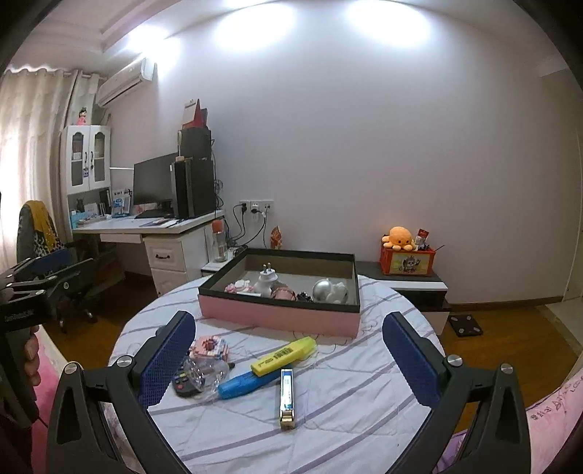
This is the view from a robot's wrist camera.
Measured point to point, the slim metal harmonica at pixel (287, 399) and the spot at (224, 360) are 11.0 centimetres apart.
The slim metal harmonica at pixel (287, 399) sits 20.9 centimetres from the camera.
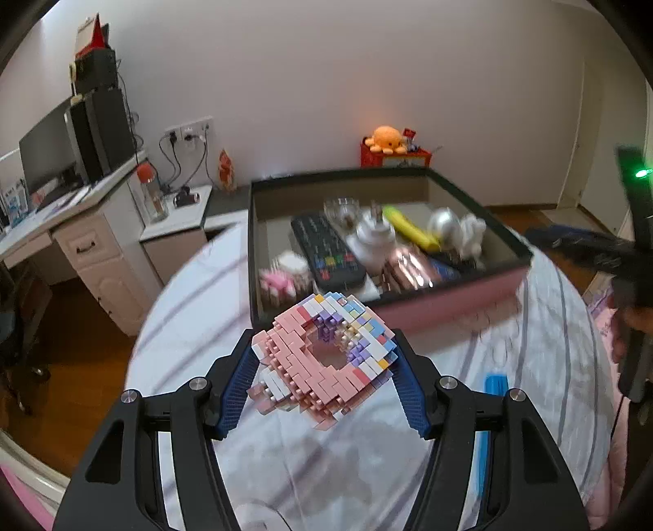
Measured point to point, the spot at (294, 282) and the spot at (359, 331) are 12.4 centimetres apart.
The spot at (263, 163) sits 117.5 centimetres from the camera.
